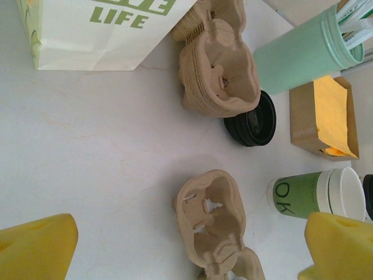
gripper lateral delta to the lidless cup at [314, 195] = Right by 187 mm
